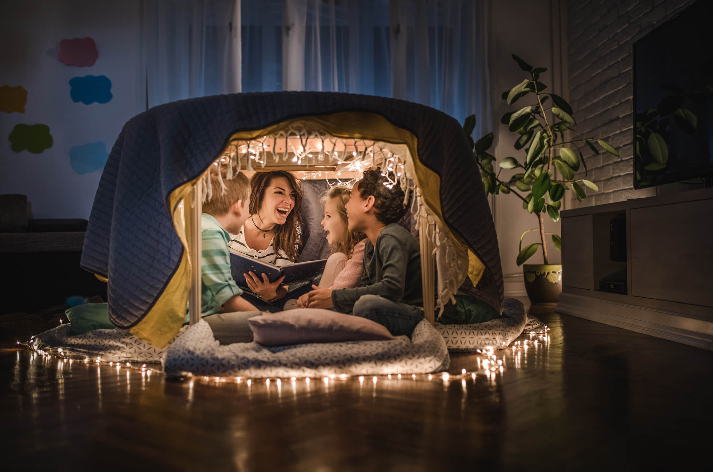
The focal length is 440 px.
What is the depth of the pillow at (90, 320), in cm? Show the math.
Opposite edges: (65, 313), (108, 305)
Actual size: about 16.2 cm
Size in the image = sqrt((108 - 65)^2 + (313 - 305)^2) = 44 px
Depth = focal length * actual size / size in the image = 440 * 16.2 / 44 = 162.0 cm
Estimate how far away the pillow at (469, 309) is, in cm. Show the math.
Opposite edges: (441, 315), (502, 315)
Actual size: about 23.9 cm
Size in the image = 502 - 441 = 61 px
Depth = focal length * actual size / size in the image = 440 * 23.9 / 61 = 172.4 cm
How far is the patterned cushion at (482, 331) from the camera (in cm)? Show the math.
Opposite edges: (447, 346), (533, 317)
Actual size: about 33.1 cm
Size in the image = sqrt((533 - 447)^2 + (346 - 317)^2) = 91 px
Depth = focal length * actual size / size in the image = 440 * 33.1 / 91 = 160.0 cm
